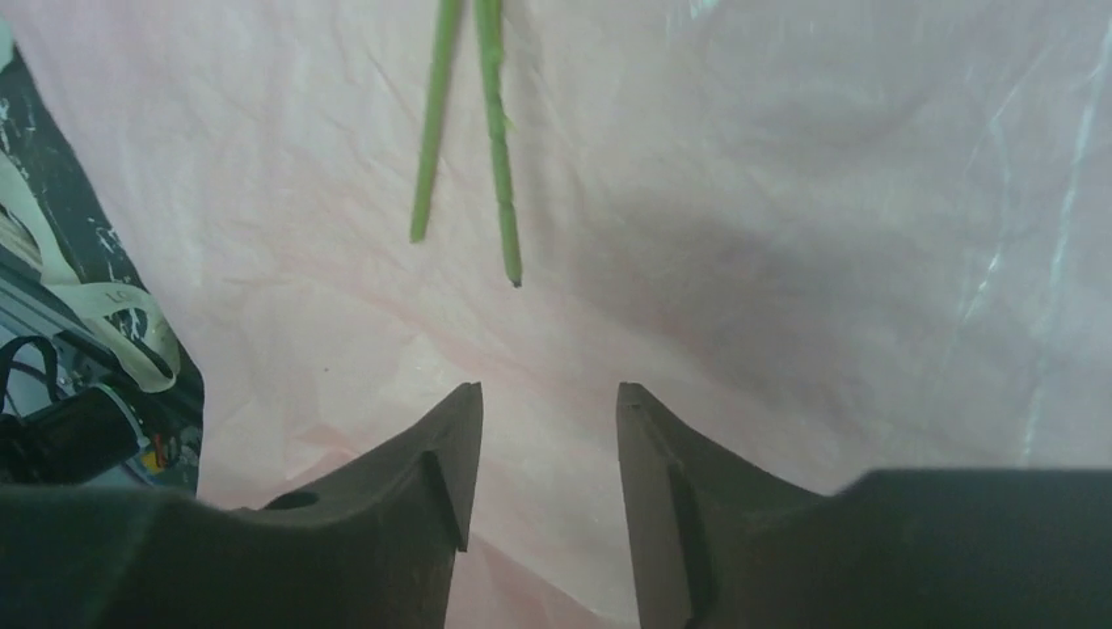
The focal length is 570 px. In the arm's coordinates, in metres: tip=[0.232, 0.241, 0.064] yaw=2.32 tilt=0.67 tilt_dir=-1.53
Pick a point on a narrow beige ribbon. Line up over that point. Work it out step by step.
Narrow beige ribbon: pixel (92, 300)
Going straight down, the gripper lands at: (623, 323)
Gap right in the image: about -0.372 m
Gap up in the image: about -0.072 m (measured in the arm's xy plane; from this camera angle, the point appears above the landing spot)
Image right, in the arm's axes = (cos(yaw), sin(yaw)) = (cos(2.32), sin(2.32)) = (-0.681, 0.732)
Image up, in the arm's axes = (-sin(yaw), cos(yaw)) = (-0.732, -0.681)
Move = gap right * image right + gap up * image up = -0.372 * (-0.681, 0.732) + (-0.072) * (-0.732, -0.681) = (0.306, -0.223) m
Goal = tip + move = (0.232, 0.241) + (0.306, -0.223) = (0.538, 0.018) m
Distance to move = sqrt(0.306^2 + (-0.223)^2) = 0.379 m
Lined up to begin with (within 0.02 m)? 0.379 >= 0.02, so no
